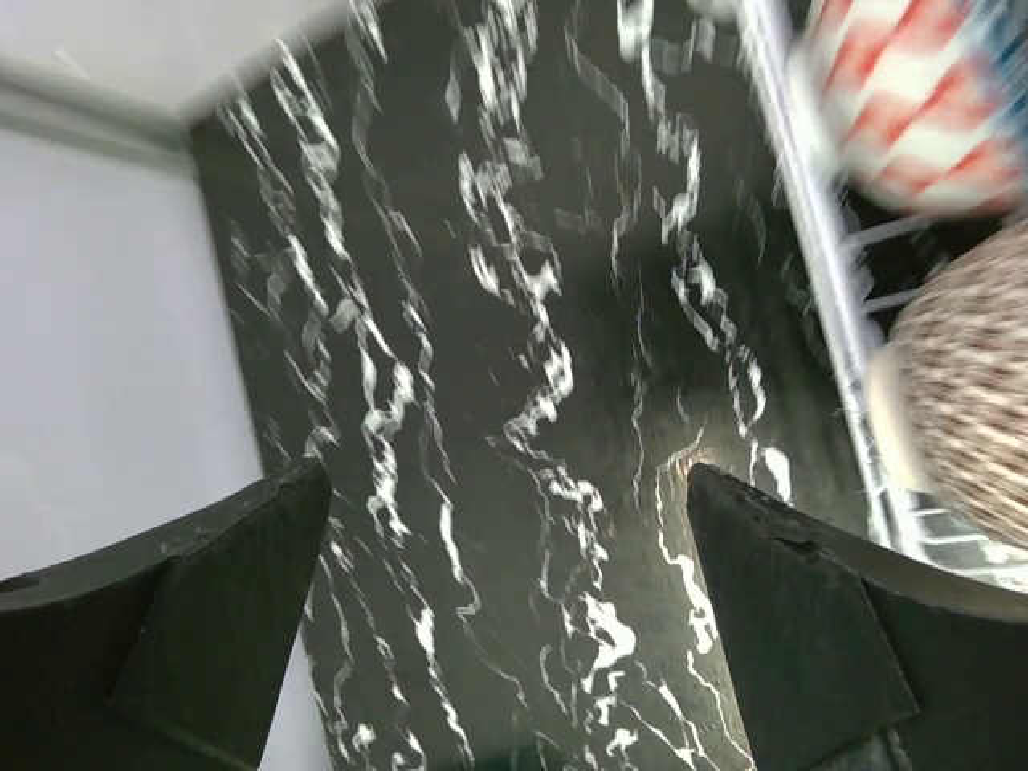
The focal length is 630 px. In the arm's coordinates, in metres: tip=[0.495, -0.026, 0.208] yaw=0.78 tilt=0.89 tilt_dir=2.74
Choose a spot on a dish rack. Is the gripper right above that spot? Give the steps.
Dish rack: pixel (847, 236)
Spot straight below the gripper: (672, 410)
Gap right in the image ≈ 0.079 m
Gap up in the image ≈ 0.084 m
Image right, in the arm's axes = (cos(yaw), sin(yaw)) = (cos(0.78), sin(0.78)) = (0.711, 0.703)
Image up, in the arm's axes = (-sin(yaw), cos(yaw)) = (-0.703, 0.711)
Move = gap right * image right + gap up * image up = 0.079 * (0.711, 0.703) + 0.084 * (-0.703, 0.711) = (-0.003, 0.115) m
Goal = tip + move = (0.495, -0.026) + (-0.003, 0.115) = (0.492, 0.089) m
Length of the move = sqrt((-0.003)^2 + 0.115^2) = 0.115 m
Lined up (within 0.02 m)? 0.115 >= 0.02, so no
